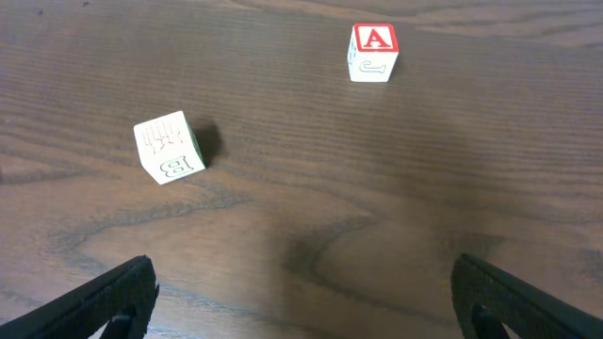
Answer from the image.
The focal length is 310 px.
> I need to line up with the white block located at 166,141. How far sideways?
left by 7.9 cm
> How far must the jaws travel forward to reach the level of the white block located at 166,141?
9.8 cm
